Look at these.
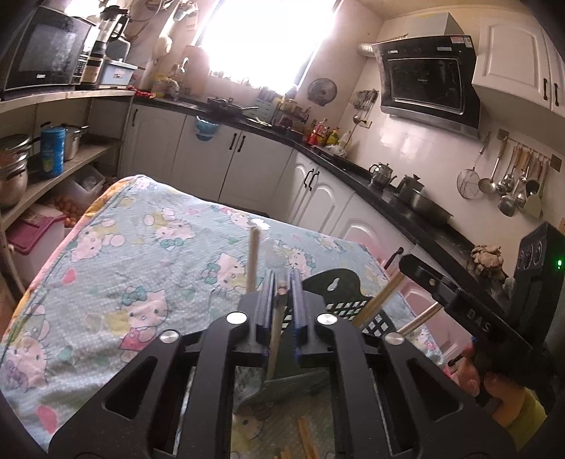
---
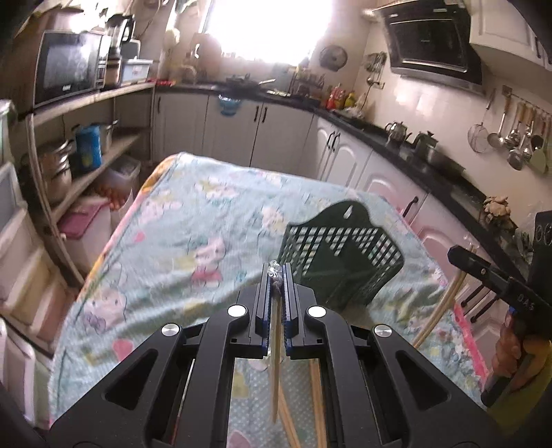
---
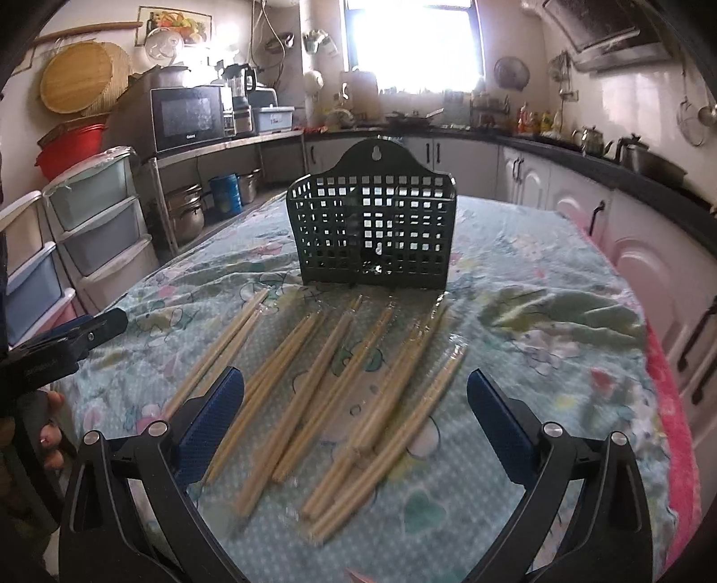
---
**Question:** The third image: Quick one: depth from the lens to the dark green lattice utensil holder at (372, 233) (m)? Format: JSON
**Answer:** {"value_m": 0.3}

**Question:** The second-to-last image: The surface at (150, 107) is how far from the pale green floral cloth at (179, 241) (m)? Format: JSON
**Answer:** {"value_m": 1.4}

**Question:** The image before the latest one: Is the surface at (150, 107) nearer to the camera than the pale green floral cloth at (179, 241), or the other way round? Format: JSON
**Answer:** {"value": "pale green floral cloth at (179, 241)"}

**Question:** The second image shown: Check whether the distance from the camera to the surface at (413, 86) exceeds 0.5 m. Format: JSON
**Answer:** {"value": true}

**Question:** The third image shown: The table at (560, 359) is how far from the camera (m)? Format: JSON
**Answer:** {"value_m": 0.2}

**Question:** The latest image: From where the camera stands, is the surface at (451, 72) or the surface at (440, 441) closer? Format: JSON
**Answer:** {"value": "surface at (440, 441)"}

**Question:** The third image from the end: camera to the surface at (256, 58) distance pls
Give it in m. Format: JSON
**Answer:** {"value_m": 1.6}

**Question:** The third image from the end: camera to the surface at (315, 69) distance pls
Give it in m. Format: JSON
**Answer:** {"value_m": 1.7}

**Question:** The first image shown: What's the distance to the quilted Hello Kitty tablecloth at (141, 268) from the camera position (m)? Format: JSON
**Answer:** {"value_m": 0.3}

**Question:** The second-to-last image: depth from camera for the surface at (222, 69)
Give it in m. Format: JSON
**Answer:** {"value_m": 1.6}

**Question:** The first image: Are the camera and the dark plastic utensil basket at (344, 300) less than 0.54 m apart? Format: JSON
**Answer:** {"value": true}

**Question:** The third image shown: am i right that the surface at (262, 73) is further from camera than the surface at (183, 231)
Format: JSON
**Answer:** {"value": true}

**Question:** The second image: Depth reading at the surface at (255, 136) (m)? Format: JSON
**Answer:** {"value_m": 1.6}

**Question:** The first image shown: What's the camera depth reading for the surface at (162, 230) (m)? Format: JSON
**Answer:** {"value_m": 0.4}

